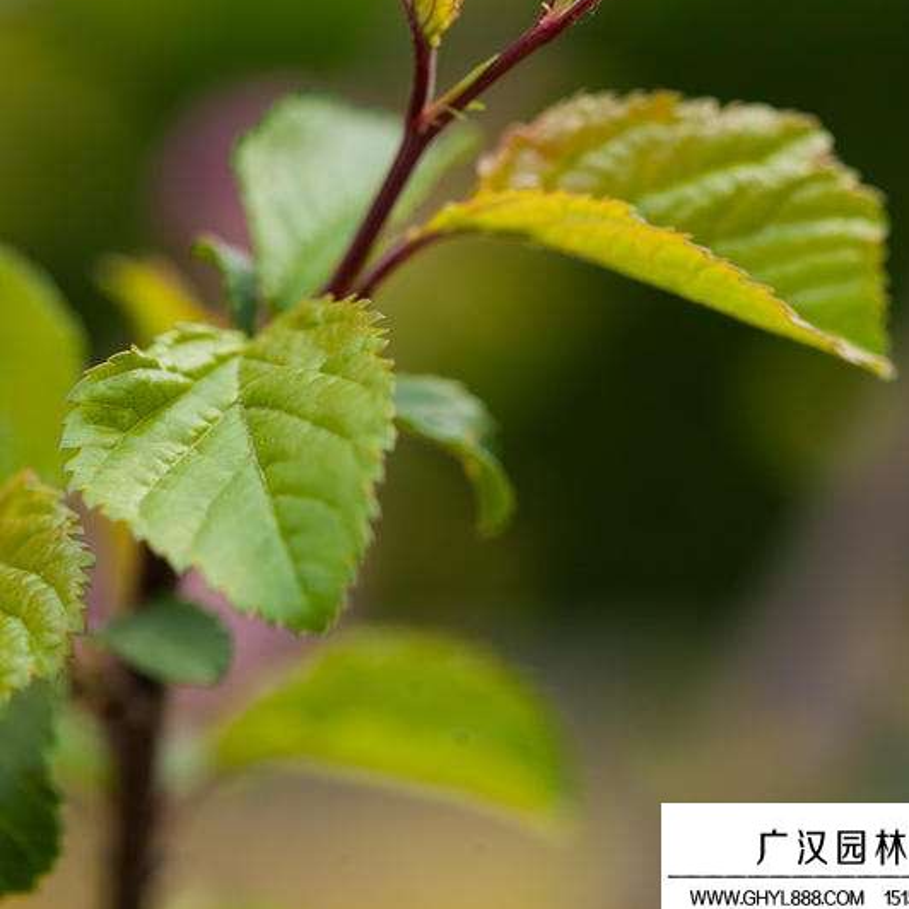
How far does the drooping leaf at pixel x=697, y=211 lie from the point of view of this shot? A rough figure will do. Around 0.29 metres
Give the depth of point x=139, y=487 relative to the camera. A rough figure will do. Around 0.24 metres
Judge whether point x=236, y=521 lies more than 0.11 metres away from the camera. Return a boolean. True
